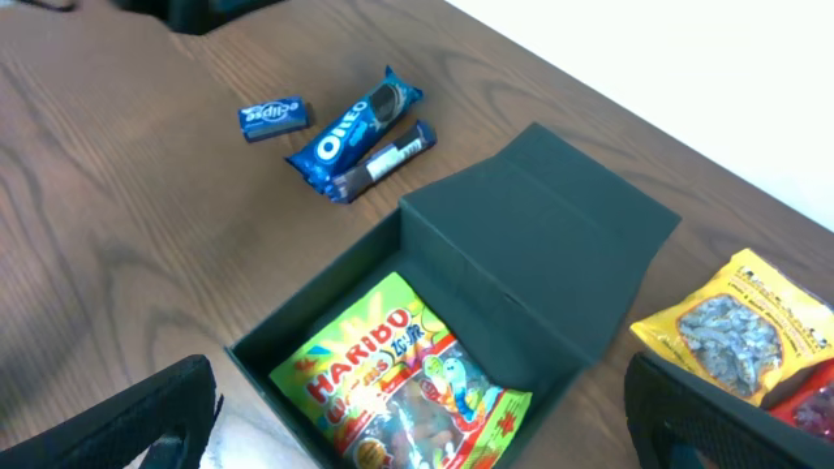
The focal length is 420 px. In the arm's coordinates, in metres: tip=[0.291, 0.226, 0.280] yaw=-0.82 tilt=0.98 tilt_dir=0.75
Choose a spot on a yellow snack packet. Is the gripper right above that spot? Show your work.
Yellow snack packet: pixel (746, 332)
Going straight down, the gripper lands at: (409, 462)
Error right in the image ≈ 0.295 m
Error up in the image ≈ 0.101 m
Image right, in the arm's axes = (cos(yaw), sin(yaw)) = (cos(-0.82), sin(-0.82)) = (0.682, -0.731)
Image up, in the arm's axes = (-sin(yaw), cos(yaw)) = (0.731, 0.682)
Move = error right × image right + error up × image up = 0.295 × (0.682, -0.731) + 0.101 × (0.731, 0.682) = (0.275, -0.147) m
Goal = tip + move = (0.291, 0.226) + (0.275, -0.147) = (0.566, 0.079) m
Distance to move = √(0.275² + (-0.147)²) = 0.312 m
Lined up (within 0.02 m)? 0.312 ≥ 0.02, so no
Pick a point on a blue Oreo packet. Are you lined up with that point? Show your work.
Blue Oreo packet: pixel (336, 149)
Going straight down, the gripper lands at: (409, 462)
Error right in the image ≈ -0.082 m
Error up in the image ≈ 0.292 m
Image right, in the arm's axes = (cos(yaw), sin(yaw)) = (cos(-0.82), sin(-0.82)) = (0.682, -0.731)
Image up, in the arm's axes = (-sin(yaw), cos(yaw)) = (0.731, 0.682)
Move = error right × image right + error up × image up = -0.082 × (0.682, -0.731) + 0.292 × (0.731, 0.682) = (0.158, 0.259) m
Goal = tip + move = (0.291, 0.226) + (0.158, 0.259) = (0.449, 0.485) m
Distance to move = √(0.158² + 0.259²) = 0.303 m
Lined up (within 0.02 m)? 0.303 ≥ 0.02, so no
